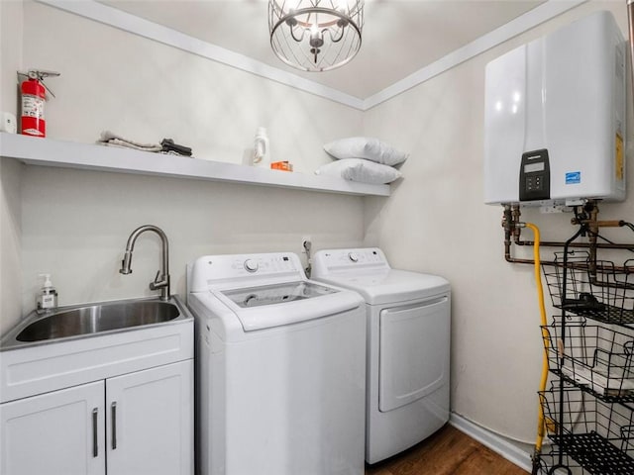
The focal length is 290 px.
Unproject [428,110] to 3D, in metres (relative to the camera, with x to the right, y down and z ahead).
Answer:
(0.81, -0.93, 2.09)

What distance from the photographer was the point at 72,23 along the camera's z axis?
148cm

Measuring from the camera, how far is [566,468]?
1.38 m

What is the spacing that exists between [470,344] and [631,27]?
1.65 meters

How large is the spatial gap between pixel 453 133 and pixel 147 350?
2.15 m

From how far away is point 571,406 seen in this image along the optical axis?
141 centimetres

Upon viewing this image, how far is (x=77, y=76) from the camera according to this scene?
4.89 feet

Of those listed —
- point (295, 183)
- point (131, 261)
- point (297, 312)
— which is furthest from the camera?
point (295, 183)

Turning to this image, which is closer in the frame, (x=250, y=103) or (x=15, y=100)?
(x=15, y=100)

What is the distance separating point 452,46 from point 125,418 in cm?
267

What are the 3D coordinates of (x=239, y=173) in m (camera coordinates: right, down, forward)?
(-0.47, -0.38, 1.72)

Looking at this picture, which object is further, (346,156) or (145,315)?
(346,156)

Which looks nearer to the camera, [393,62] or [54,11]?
[54,11]

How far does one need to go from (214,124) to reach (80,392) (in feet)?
5.16

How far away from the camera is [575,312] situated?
3.87 feet

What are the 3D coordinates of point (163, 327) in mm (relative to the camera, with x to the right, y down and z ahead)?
(-668, 391, 1252)

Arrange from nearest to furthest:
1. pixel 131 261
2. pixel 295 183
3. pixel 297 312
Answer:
pixel 297 312
pixel 131 261
pixel 295 183

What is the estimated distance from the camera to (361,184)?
2180mm

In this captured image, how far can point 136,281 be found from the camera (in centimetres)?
162

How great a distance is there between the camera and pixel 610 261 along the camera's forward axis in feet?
4.19

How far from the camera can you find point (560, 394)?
51.6 inches

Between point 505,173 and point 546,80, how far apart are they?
40 cm

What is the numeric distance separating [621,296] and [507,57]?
3.94 feet
